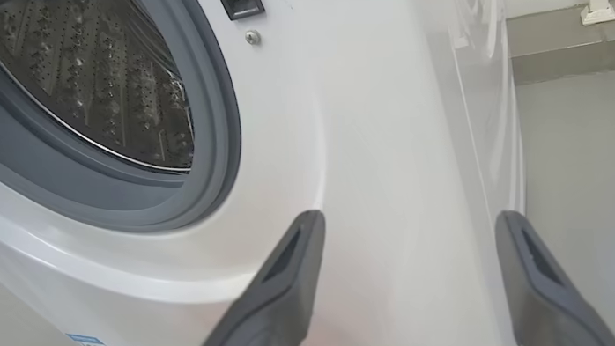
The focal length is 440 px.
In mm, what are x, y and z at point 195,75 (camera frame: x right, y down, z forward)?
(-66, -60, 279)

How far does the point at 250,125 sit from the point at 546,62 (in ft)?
2.69

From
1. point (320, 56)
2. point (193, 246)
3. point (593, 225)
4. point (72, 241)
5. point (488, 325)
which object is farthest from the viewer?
point (593, 225)

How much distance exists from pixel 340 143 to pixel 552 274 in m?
0.18

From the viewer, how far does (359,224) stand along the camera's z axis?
284 millimetres

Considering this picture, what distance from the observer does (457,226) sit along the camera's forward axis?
0.825ft

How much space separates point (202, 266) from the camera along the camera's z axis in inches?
17.06

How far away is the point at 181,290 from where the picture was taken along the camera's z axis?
0.46 m

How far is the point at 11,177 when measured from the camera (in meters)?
0.46

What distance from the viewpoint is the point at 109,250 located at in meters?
0.48

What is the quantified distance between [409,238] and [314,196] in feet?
0.22

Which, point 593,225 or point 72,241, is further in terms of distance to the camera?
point 593,225

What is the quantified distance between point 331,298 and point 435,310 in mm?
84

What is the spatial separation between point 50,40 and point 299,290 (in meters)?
0.64

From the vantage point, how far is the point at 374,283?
0.32 meters

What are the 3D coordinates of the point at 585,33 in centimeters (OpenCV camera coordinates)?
(60.3, -30.4, 83.3)

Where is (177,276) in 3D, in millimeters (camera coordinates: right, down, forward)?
(-122, 101, 459)

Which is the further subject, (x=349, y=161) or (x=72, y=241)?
(x=72, y=241)

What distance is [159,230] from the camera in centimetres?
42.4

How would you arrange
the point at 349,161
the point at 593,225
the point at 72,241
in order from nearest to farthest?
the point at 349,161
the point at 72,241
the point at 593,225

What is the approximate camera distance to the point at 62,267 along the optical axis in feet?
1.66

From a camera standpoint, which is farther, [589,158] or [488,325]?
[589,158]

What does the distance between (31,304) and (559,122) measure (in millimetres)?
872
